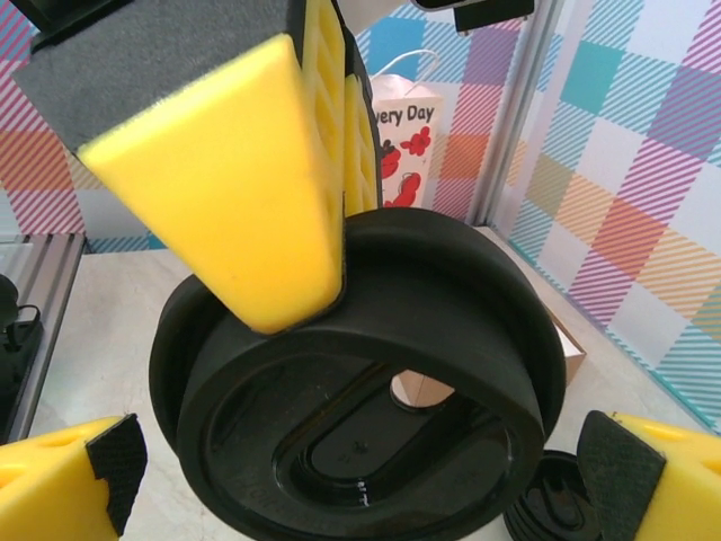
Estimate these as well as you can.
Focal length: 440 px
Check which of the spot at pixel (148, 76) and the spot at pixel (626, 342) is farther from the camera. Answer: The spot at pixel (626, 342)
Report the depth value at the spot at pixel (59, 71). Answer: About 7.1 centimeters
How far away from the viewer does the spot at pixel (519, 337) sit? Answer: About 8.5 centimeters
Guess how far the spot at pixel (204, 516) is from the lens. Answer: About 37.0 centimeters
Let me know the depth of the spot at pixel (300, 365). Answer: About 7.8 centimeters
